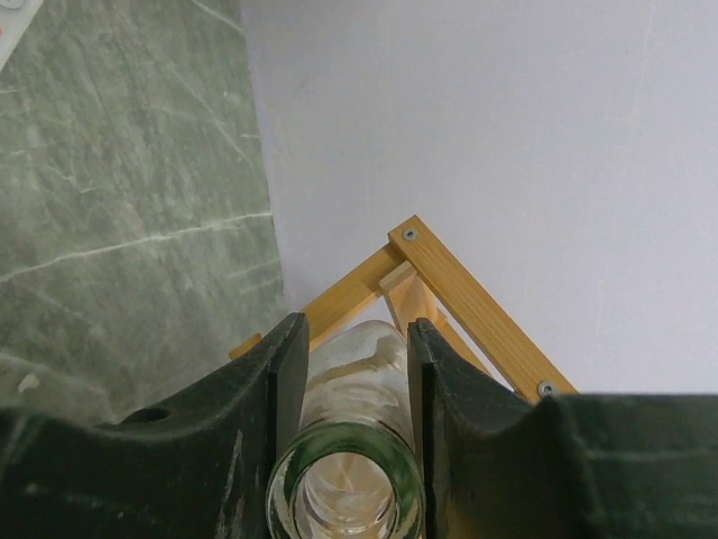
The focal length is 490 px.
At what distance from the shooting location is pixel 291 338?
0.402ft

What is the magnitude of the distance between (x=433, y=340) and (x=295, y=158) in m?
0.335

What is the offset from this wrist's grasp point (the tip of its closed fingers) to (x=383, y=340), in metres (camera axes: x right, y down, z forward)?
(0.008, 0.006, 0.012)

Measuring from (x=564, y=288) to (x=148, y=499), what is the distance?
1.357 ft

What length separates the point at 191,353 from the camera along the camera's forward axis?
34.0 cm

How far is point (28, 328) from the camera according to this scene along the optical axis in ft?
0.729

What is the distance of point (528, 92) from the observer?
0.354 m

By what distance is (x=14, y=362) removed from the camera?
0.712ft

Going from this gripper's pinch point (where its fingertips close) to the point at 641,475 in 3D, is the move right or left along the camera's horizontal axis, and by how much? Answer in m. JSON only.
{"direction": "right", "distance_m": 0.018}

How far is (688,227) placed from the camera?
0.367m

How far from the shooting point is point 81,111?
0.241 m

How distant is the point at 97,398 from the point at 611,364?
0.410 m

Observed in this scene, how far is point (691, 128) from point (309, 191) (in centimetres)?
30.1

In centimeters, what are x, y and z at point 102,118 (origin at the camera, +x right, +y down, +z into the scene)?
(-13.2, -7.8, 25.5)

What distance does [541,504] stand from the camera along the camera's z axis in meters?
0.039

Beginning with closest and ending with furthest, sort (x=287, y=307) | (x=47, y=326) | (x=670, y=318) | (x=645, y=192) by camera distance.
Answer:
(x=47, y=326), (x=645, y=192), (x=670, y=318), (x=287, y=307)

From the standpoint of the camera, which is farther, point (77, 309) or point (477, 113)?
point (477, 113)

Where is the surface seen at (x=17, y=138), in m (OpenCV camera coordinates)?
(-0.146, -0.056, 0.212)

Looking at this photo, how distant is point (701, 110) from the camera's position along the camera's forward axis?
0.330 metres

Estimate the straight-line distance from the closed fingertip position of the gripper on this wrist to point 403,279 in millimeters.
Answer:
104

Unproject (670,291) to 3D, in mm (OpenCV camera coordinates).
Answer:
(259, 18, 393)

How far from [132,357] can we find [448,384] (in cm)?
24.8

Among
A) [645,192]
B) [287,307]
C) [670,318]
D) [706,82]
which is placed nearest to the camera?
[706,82]

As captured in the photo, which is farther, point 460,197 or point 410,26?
point 460,197

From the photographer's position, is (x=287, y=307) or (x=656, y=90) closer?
(x=656, y=90)

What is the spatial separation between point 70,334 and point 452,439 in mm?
237

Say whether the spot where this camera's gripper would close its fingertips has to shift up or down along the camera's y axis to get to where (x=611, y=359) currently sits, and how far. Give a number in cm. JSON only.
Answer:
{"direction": "down", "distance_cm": 6.5}
